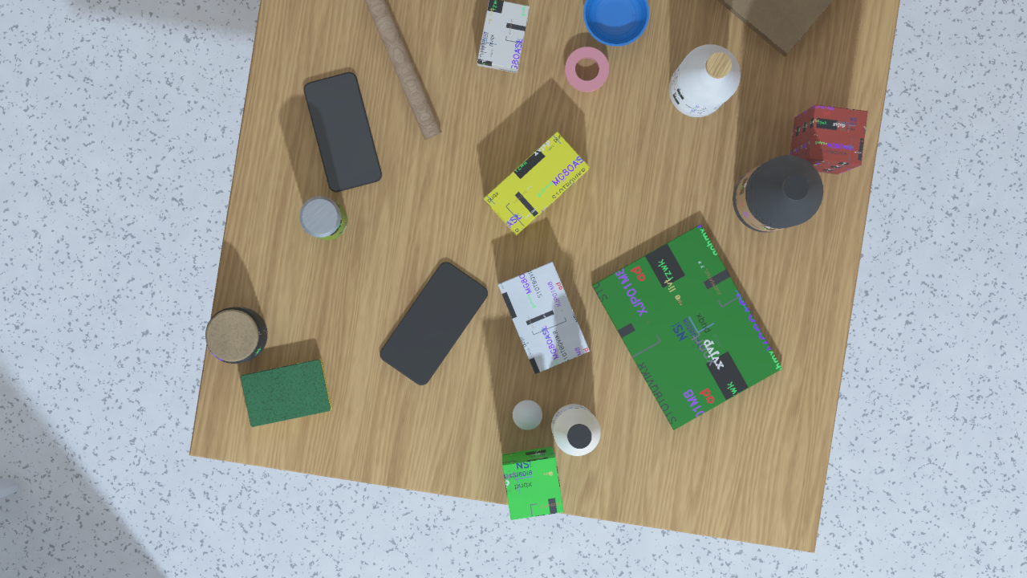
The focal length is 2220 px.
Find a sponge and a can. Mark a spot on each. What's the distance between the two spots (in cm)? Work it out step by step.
Sponge: pixel (286, 392), depth: about 292.7 cm
Can: pixel (323, 217), depth: about 282.6 cm
Offset across the image: about 23.5 cm
Depth offset = 292.7 - 282.6 = 10.1 cm
Total distance = sqrt(offset across the image^2 + depth offset^2) = sqrt(23.5^2 + 10.1^2) = 25.6 cm
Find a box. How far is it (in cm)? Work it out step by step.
Pixel: (503, 35)
Opposite edges: (483, 32), (523, 39)
Size in the image = sqrt((523 - 483)^2 + (39 - 32)^2) = 41 px
Physical size: about 5.4 cm
Distance from the camera = focal length * physical size / size in the image = 2220 * 5.4 / 41 = 292.4 cm
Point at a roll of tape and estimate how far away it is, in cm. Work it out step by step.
Pixel: (593, 56)
Opposite edges: (586, 46), (586, 91)
Size in the image = 91 - 46 = 45 px
Physical size: about 6.0 cm
Distance from the camera = focal length * physical size / size in the image = 2220 * 6.0 / 45 = 296.0 cm
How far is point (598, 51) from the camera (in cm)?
294.4
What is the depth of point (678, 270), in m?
2.942
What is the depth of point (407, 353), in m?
2.951
